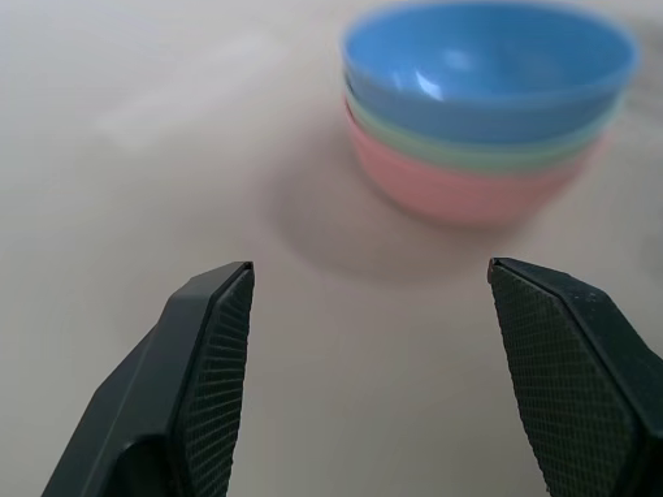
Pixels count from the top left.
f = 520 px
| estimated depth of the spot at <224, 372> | 3.0 in |
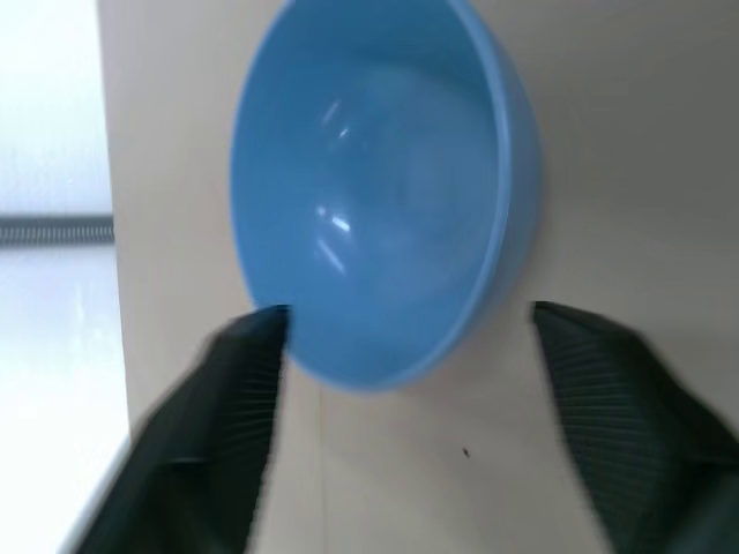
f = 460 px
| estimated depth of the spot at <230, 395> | 2.7 in |
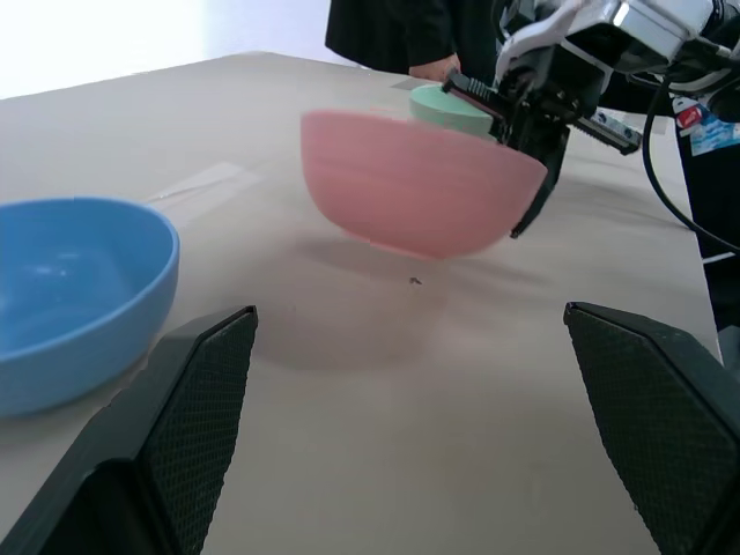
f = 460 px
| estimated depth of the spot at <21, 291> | 9.8 in |
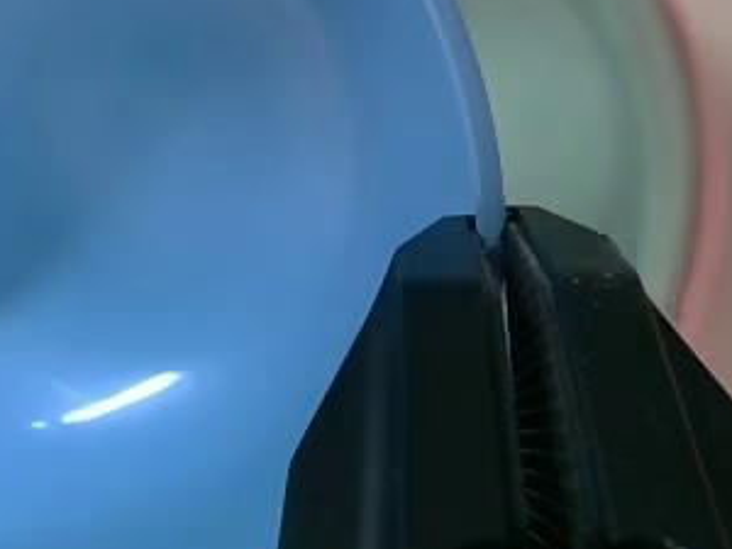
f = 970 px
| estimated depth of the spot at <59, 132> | 5.7 in |
